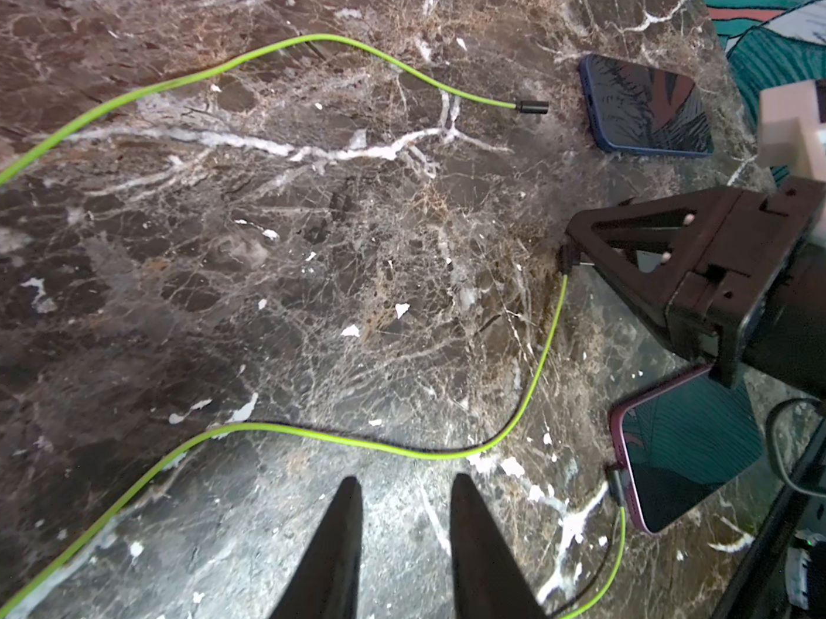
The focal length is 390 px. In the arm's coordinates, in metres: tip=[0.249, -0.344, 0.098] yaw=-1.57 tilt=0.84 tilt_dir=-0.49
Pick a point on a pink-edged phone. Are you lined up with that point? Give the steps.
Pink-edged phone: at (684, 448)
Going straight down, the gripper lands at: (313, 446)
Offset right in the picture ≈ 0.247 m
Offset up in the picture ≈ -0.017 m
Picture right, in the arm's axes = (cos(yaw), sin(yaw)) = (cos(-1.57), sin(-1.57)) = (0.001, -1.000)
Picture up, in the arm's axes = (-sin(yaw), cos(yaw)) = (1.000, 0.001)
Move = offset right × picture right + offset up × picture up = 0.247 × (0.001, -1.000) + (-0.017) × (1.000, 0.001) = (-0.017, -0.247) m
Target = tip + move = (0.249, -0.344) + (-0.017, -0.247) = (0.232, -0.591) m
Distance to move = √((-0.017)² + (-0.247)²) = 0.248 m
Lined up (within 0.02 m)? 0.248 ≥ 0.02, so no
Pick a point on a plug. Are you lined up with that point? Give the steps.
Plug: at (614, 480)
Going straight down, the gripper lands at: (313, 446)
Offset right in the picture ≈ 0.181 m
Offset up in the picture ≈ -0.030 m
Picture right, in the arm's axes = (cos(yaw), sin(yaw)) = (cos(-1.57), sin(-1.57)) = (0.001, -1.000)
Picture up, in the arm's axes = (-sin(yaw), cos(yaw)) = (1.000, 0.001)
Move = offset right × picture right + offset up × picture up = 0.181 × (0.001, -1.000) + (-0.030) × (1.000, 0.001) = (-0.030, -0.181) m
Target = tip + move = (0.249, -0.344) + (-0.030, -0.181) = (0.219, -0.525) m
Distance to move = √((-0.030)² + (-0.181)²) = 0.183 m
Lined up (within 0.02 m)? 0.183 ≥ 0.02, so no
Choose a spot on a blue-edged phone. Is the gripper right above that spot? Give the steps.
Blue-edged phone: at (643, 108)
Going straight down, the gripper lands at: (313, 446)
Offset right in the picture ≈ 0.251 m
Offset up in the picture ≈ 0.222 m
Picture right, in the arm's axes = (cos(yaw), sin(yaw)) = (cos(-1.57), sin(-1.57)) = (0.001, -1.000)
Picture up, in the arm's axes = (-sin(yaw), cos(yaw)) = (1.000, 0.001)
Move = offset right × picture right + offset up × picture up = 0.251 × (0.001, -1.000) + 0.222 × (1.000, 0.001) = (0.222, -0.251) m
Target = tip + move = (0.249, -0.344) + (0.222, -0.251) = (0.471, -0.595) m
Distance to move = √(0.222² + (-0.251)²) = 0.335 m
Lined up (within 0.02 m)? 0.335 ≥ 0.02, so no
